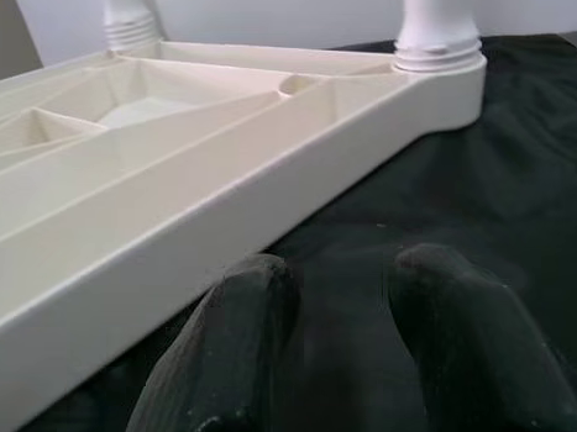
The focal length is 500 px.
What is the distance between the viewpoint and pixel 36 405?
0.477 feet

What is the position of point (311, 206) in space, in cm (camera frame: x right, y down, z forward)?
(1.0, -0.4, 21.2)

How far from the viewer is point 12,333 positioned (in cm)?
12.6

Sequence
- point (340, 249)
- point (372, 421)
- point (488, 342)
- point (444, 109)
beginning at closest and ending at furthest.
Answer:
point (488, 342), point (372, 421), point (340, 249), point (444, 109)

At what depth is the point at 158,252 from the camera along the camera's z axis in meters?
0.15

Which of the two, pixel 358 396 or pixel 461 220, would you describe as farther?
pixel 461 220

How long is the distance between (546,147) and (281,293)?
0.22 meters

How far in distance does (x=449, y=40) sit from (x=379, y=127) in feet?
0.21

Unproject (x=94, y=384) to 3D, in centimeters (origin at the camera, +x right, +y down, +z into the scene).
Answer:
(-5.8, 5.0, 15.2)

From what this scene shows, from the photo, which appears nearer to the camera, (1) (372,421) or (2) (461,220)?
(1) (372,421)

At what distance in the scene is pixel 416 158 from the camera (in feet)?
0.82

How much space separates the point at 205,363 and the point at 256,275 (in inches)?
0.73

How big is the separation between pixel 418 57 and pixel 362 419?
194 millimetres

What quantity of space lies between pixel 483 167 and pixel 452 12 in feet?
0.26

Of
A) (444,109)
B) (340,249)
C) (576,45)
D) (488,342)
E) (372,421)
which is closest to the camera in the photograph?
(488,342)

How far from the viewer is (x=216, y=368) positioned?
6.3cm

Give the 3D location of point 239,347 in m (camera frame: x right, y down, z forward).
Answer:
(-0.006, 0.017, 0.065)

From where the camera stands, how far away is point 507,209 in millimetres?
203

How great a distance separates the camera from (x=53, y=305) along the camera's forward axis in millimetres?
129

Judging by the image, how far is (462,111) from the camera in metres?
0.27

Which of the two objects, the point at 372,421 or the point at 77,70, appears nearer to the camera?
the point at 372,421

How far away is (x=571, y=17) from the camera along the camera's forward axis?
385 mm

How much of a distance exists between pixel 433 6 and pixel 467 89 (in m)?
0.05
